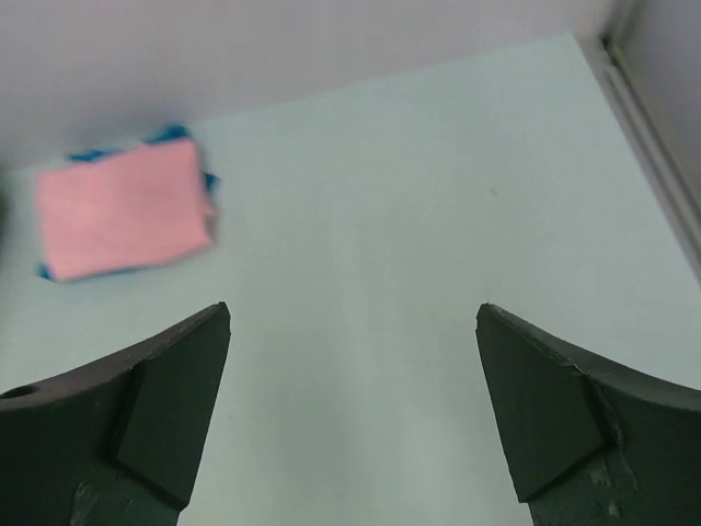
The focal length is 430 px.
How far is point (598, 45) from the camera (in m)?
0.60
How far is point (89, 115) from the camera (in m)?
0.63
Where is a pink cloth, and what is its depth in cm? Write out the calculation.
Position in the image: (133, 208)
Endpoints: (40, 227), (205, 193)
Size in pixels = sqrt((205 - 40)^2 + (227 - 193)^2) = 168 px
True size ≈ 22.0 cm
Depth = focal length * true size / size in pixels = 430 * 22.0 / 168 = 56.3 cm
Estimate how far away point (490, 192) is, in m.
0.53
